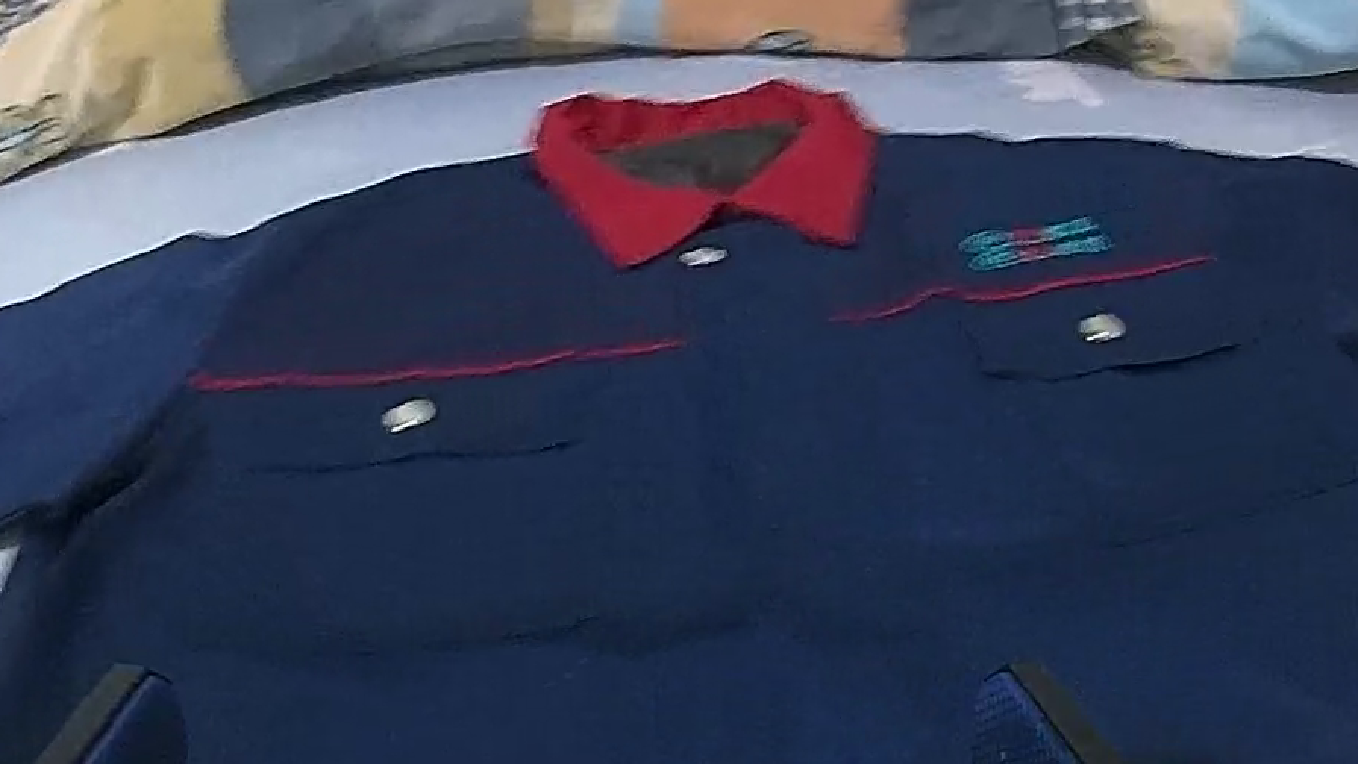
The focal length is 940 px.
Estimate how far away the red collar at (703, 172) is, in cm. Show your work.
Real span ≈ 17.2 cm
Opposite edges: (547, 185), (872, 160)
Apparent span = √((872 - 547)² + (185 - 160)²) = 326 px
Distance = focal length × real span / apparent span = 940 × 17.2 / 326 = 49.6 cm
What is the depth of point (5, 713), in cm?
25.0
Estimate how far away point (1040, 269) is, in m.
0.376
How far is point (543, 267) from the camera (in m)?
0.416
